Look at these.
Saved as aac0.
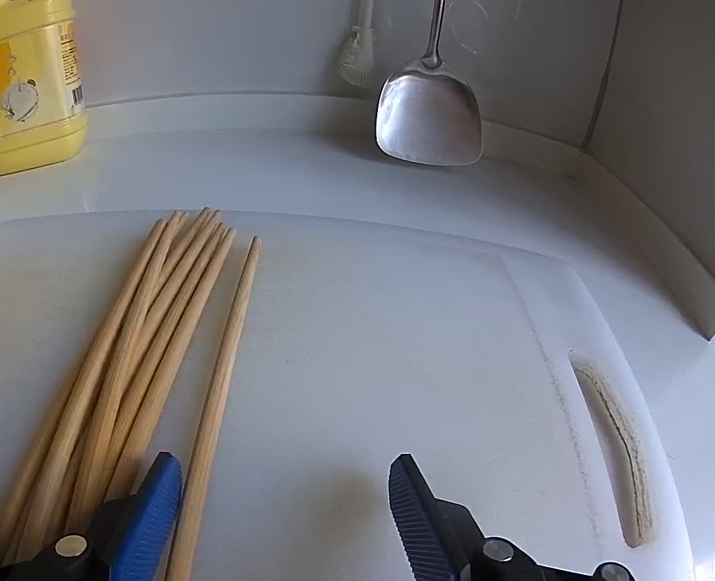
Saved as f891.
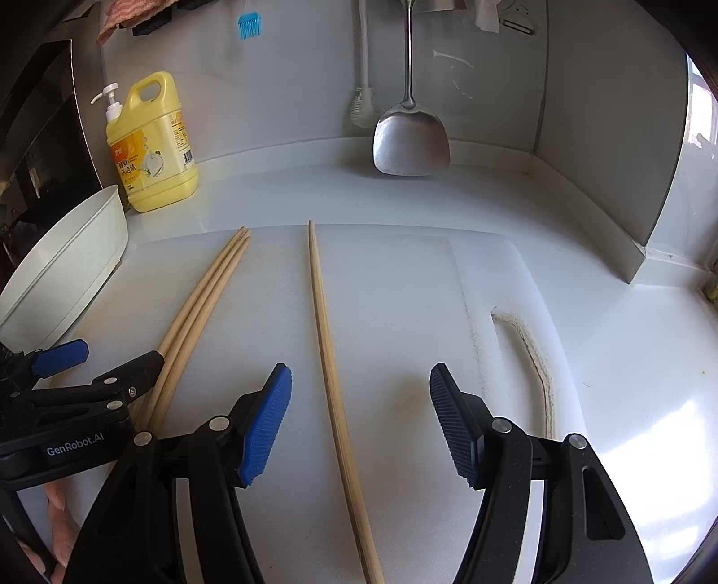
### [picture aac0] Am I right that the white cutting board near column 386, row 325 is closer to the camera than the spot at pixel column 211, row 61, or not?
yes

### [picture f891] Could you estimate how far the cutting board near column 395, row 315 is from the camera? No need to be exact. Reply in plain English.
Depth: 0.15 meters.

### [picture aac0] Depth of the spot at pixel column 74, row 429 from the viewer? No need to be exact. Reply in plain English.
About 0.10 meters from the camera.

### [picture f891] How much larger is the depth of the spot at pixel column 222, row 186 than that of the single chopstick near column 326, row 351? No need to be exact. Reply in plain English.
0.21 meters.

